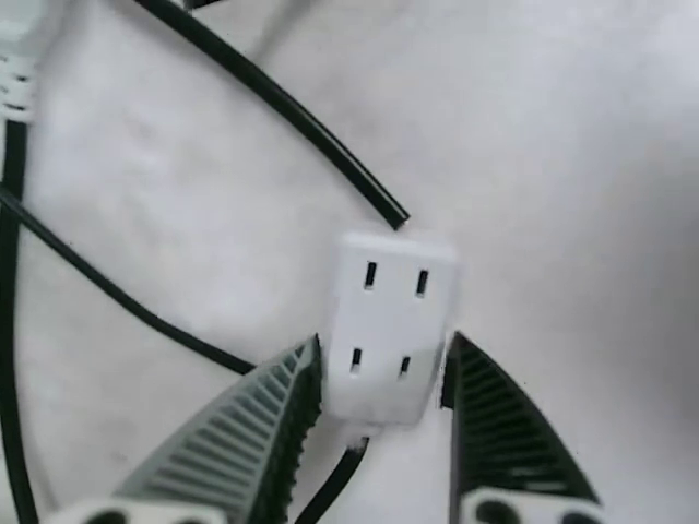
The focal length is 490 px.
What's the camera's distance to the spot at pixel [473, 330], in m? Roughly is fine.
0.13 m or so.
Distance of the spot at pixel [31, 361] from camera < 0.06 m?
no
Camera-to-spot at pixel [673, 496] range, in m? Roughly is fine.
About 0.14 m from the camera.
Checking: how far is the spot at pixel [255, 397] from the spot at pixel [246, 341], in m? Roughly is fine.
Straight line: 0.04 m.
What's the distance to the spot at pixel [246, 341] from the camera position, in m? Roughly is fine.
Depth: 0.14 m.
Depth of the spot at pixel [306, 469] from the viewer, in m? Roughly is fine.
Estimated at 0.15 m.
